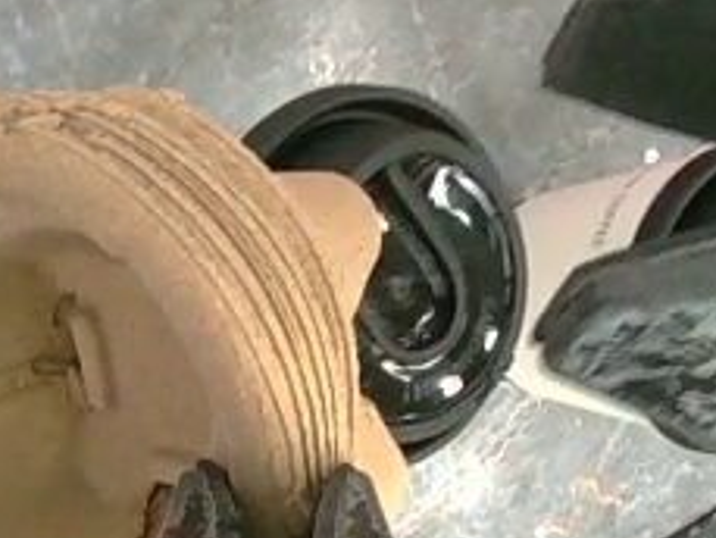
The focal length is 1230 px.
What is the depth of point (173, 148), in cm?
13.8
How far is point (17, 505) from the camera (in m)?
0.190
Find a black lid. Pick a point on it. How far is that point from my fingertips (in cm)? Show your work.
Where the fingertips would meet: at (288, 496), depth ~ 14.9 cm
Black lid: at (448, 289), depth ~ 28.2 cm
Forward = object depth - fingertip depth = 28.2 - 14.9 = 13.3 cm
Right of the fingertips ~ 3.5 cm
Down from the fingertips ~ -3.1 cm
Distance = sqrt(forward**2 + right**2 + down**2) = sqrt(13.3**2 + 3.5**2 + (-3.1)**2) = 14.1 cm
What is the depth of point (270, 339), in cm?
13.4
